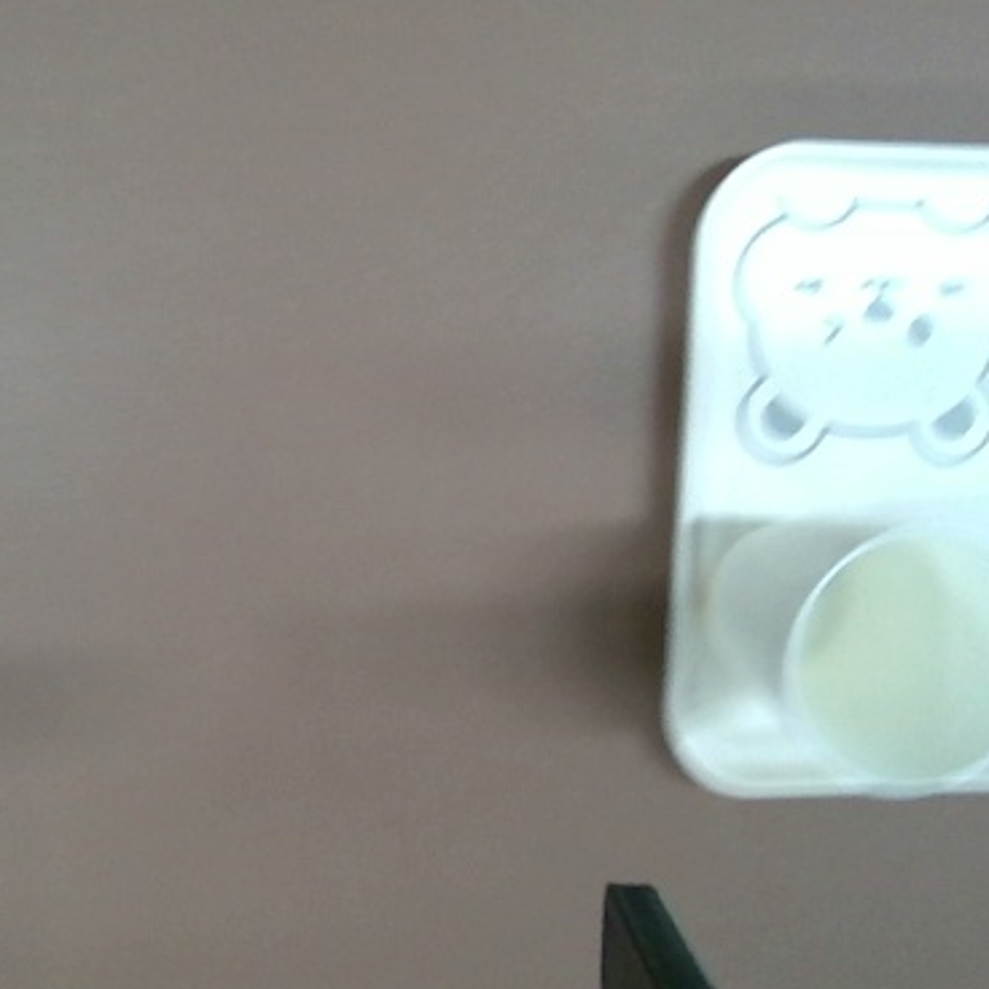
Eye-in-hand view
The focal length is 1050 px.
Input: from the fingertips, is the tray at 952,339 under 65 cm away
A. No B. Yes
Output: B.
